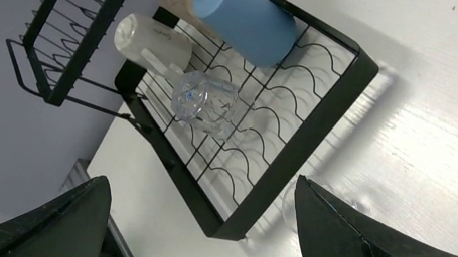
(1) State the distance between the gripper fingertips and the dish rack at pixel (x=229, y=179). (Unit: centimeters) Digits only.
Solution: 42.9
